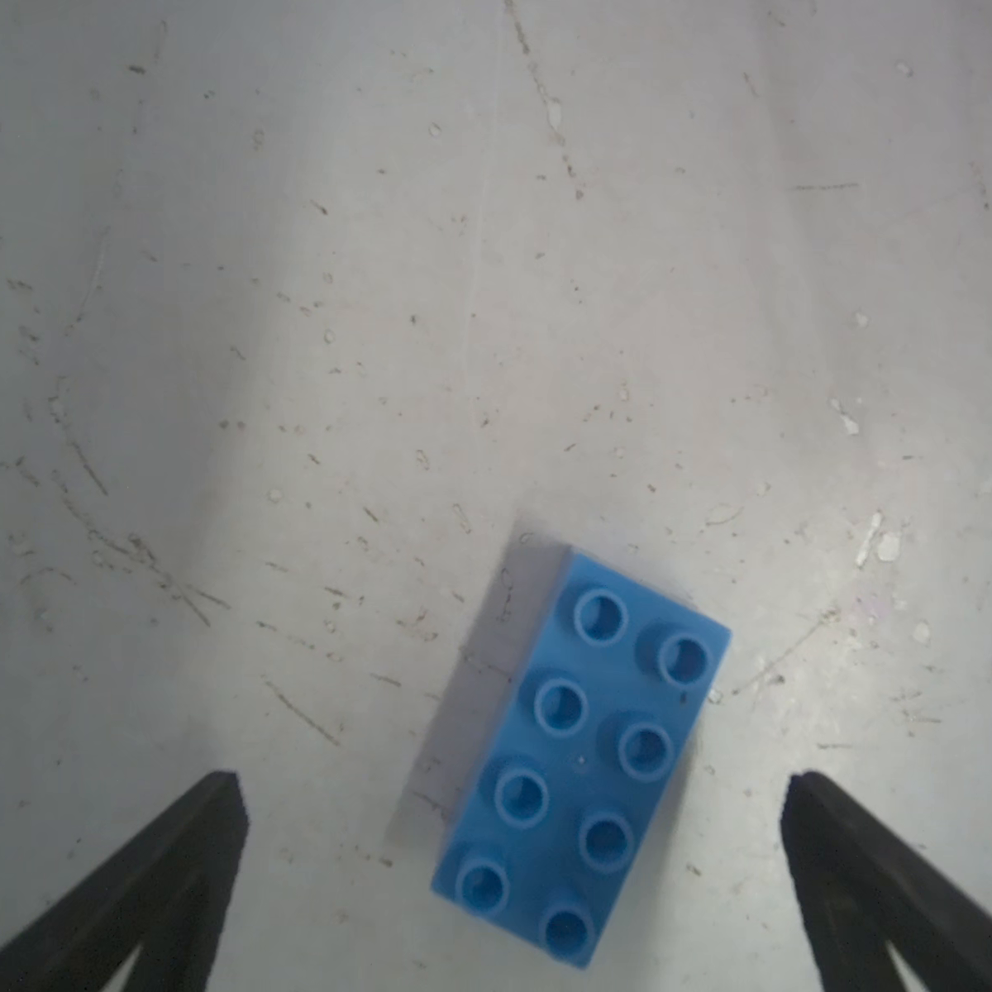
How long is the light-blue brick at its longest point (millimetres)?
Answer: about 64 mm
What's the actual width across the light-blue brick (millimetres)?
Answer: about 33 mm
